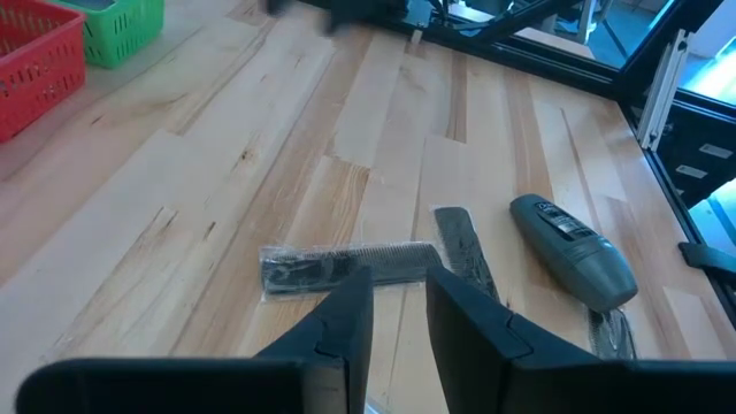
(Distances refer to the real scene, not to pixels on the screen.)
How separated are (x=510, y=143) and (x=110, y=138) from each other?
37.1 cm

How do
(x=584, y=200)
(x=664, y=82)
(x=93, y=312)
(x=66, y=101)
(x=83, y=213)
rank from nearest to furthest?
(x=93, y=312), (x=83, y=213), (x=66, y=101), (x=584, y=200), (x=664, y=82)

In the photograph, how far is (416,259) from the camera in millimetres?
273

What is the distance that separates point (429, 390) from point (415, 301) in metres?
0.06

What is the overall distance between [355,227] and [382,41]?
1.048ft

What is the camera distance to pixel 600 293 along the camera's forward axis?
9.89 inches

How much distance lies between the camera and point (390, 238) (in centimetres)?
28.2

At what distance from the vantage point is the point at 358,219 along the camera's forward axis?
28.7 cm

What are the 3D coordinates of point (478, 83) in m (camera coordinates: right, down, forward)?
(0.140, -0.164, 0.478)

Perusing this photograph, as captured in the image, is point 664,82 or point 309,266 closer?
point 309,266

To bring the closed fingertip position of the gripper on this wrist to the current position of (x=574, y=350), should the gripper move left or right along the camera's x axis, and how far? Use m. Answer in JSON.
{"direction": "right", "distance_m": 0.023}

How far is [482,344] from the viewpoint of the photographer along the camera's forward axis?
6.6 centimetres

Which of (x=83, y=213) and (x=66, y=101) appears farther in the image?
(x=66, y=101)

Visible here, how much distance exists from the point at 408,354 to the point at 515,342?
0.18 meters

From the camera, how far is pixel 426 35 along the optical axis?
0.52 m

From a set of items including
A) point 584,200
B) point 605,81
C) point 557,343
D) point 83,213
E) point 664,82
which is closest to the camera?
point 557,343

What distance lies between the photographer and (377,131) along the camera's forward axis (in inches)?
14.31

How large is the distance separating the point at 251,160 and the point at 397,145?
0.14m

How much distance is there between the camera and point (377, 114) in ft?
1.25

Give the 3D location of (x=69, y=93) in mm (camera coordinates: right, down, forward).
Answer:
(-246, -96, 301)

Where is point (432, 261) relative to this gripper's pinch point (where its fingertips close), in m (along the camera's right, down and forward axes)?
(0.036, 0.018, 0.165)

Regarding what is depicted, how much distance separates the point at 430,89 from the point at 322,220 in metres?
0.25

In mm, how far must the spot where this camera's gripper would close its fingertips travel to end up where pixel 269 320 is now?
139

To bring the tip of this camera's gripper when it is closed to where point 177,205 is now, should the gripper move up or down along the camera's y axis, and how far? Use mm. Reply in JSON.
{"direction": "up", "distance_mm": 23}

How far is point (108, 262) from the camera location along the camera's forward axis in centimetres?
22.2

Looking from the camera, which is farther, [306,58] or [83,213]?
[306,58]

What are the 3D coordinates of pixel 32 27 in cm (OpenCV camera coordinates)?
(-26.6, -14.5, 29.2)
